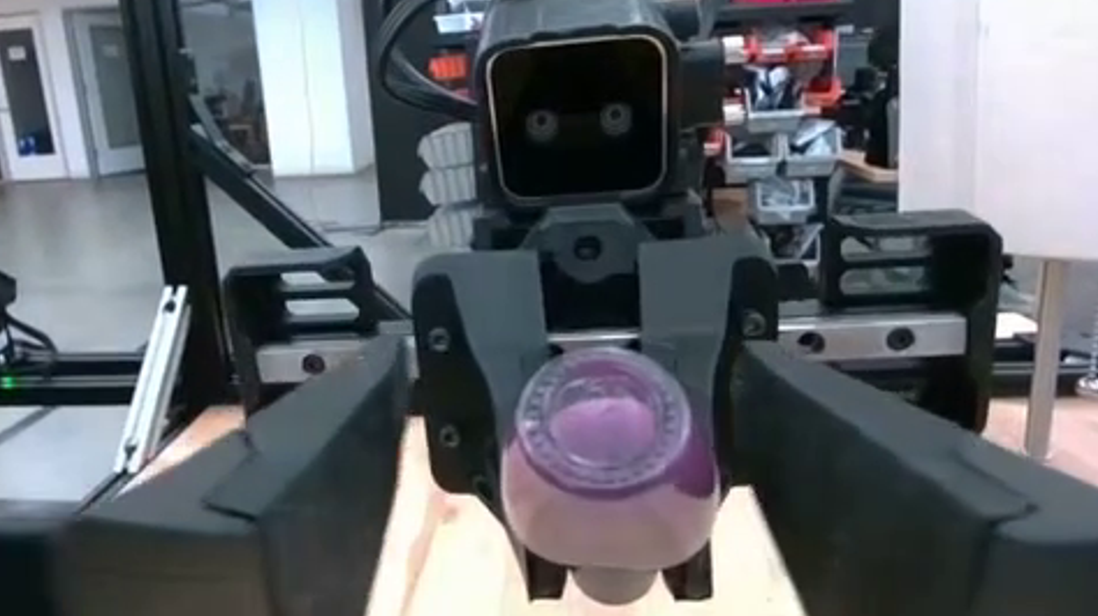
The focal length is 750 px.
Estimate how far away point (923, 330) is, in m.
0.169
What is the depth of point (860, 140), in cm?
247.8
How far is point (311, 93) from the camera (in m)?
5.161
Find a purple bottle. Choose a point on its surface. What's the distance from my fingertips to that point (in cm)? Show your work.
Where the fingertips would meet: pixel (566, 364), depth ≈ 10.9 cm
Purple bottle: pixel (610, 487), depth ≈ 9.6 cm
Ahead = object depth - fingertip depth = 9.6 - 10.9 = -1.3 cm
Right of the fingertips ≈ 0.4 cm
Down from the fingertips ≈ 1.4 cm
Straight-line distance = √(ahead² + right² + down²) = √((-1.3)² + 0.4² + 1.4²) = 2.0 cm
